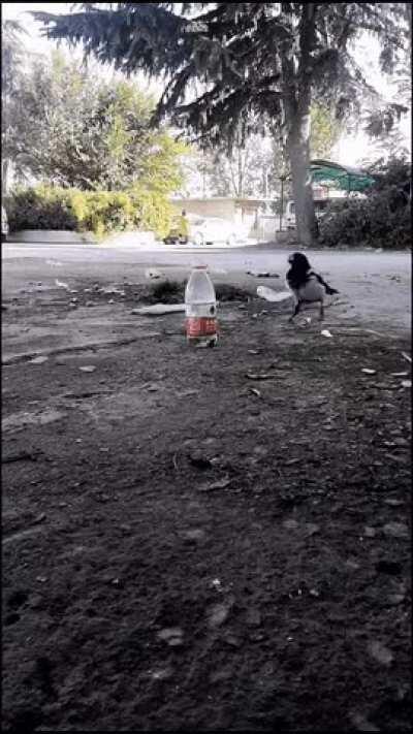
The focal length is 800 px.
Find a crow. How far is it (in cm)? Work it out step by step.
Pixel: (306, 284)
Endpoints: (292, 254), (321, 320)
Size in the image = sqrt((321 - 292)**2 + (320 - 254)**2) = 72 px
Actual size ~ 19.3 cm
Depth = focal length * actual size / size in the image = 800 * 19.3 / 72 = 214.4 cm
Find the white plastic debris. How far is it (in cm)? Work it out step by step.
Pixel: (158, 309)
Endpoints: (131, 312), (184, 307)
Size in the image = sqrt((184 - 131)**2 + (312 - 307)**2) = 53 px
Actual size ~ 20.0 cm
Depth = focal length * actual size / size in the image = 800 * 20.0 / 53 = 301.9 cm
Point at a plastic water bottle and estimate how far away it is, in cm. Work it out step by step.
Pixel: (200, 309)
Endpoints: (198, 265), (202, 346)
Size in the image = sqrt((202 - 198)**2 + (346 - 265)**2) = 81 px
Actual size ~ 23.3 cm
Depth = focal length * actual size / size in the image = 800 * 23.3 / 81 = 230.1 cm
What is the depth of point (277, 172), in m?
2.36
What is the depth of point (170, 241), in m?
2.27
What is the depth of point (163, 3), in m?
1.87
